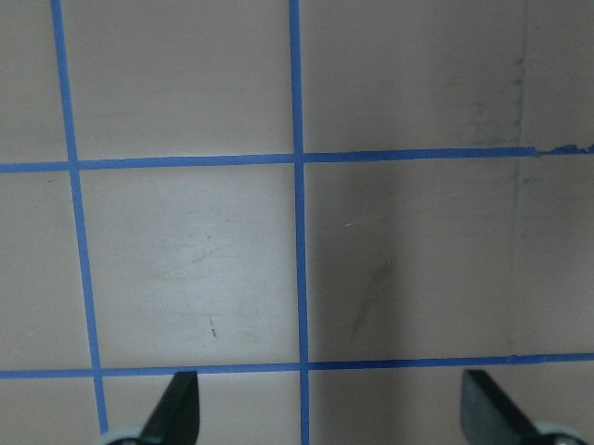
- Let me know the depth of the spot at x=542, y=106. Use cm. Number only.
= 45.2
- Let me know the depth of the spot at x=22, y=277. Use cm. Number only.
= 48.2
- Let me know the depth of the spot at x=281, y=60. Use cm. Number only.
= 44.4
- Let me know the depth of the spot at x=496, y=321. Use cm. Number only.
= 49.4
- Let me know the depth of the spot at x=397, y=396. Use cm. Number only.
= 50.9
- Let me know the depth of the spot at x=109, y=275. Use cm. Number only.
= 48.2
